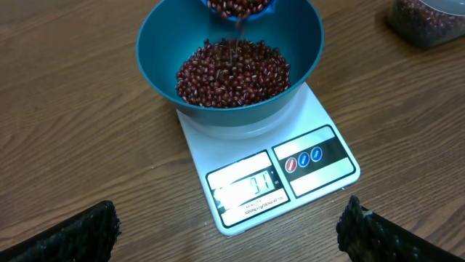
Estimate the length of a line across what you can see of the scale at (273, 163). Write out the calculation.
True size ≈ 15.0 cm
Edges: (199, 175), (334, 125)
Apparent size = √((334 − 199)² + (175 − 125)²) = 144 px
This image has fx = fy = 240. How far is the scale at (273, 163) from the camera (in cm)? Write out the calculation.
Distance = focal length × true size ÷ apparent size = 240 × 15.0 ÷ 144 = 25.0 cm
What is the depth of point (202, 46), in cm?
28.4
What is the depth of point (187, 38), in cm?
27.2
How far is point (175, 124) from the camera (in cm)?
28.9
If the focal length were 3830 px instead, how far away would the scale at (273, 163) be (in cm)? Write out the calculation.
Distance = focal length × true size ÷ apparent size = 3830 × 15.0 ÷ 144 = 399.0 cm
